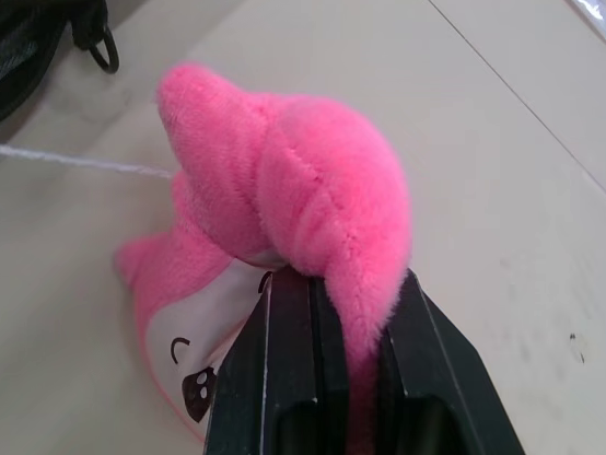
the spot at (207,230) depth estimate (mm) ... 98
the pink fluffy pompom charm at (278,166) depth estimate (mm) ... 72
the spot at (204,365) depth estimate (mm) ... 112
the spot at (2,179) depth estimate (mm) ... 122
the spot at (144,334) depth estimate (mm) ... 119
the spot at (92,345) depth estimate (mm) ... 121
